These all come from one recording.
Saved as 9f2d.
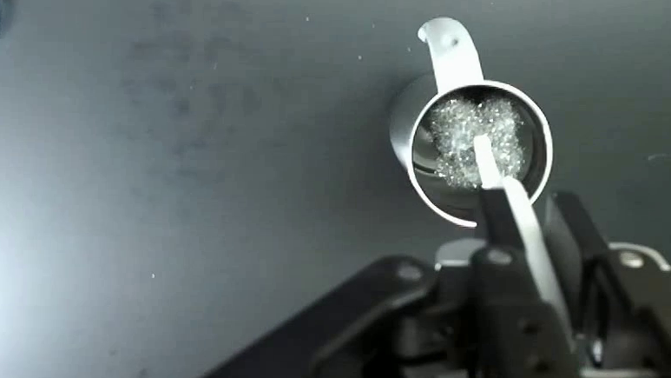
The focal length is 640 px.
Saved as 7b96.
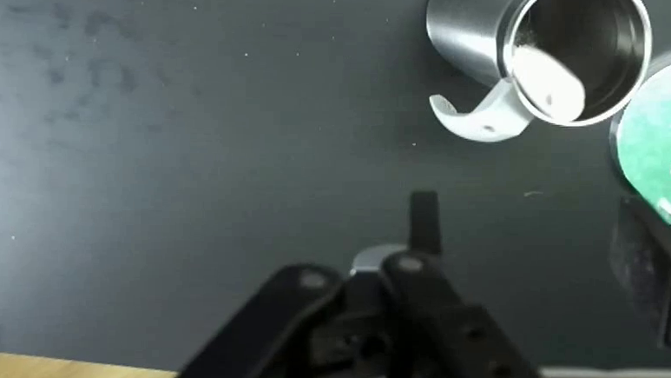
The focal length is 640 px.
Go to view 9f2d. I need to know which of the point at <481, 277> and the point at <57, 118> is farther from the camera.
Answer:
The point at <57, 118>.
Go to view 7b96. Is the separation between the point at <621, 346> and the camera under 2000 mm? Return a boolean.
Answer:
True
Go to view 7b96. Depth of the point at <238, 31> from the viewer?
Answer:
Roughly 570 mm.
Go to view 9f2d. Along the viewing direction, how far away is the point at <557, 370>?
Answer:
Roughly 85 mm.
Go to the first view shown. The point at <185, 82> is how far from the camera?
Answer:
Roughly 585 mm.
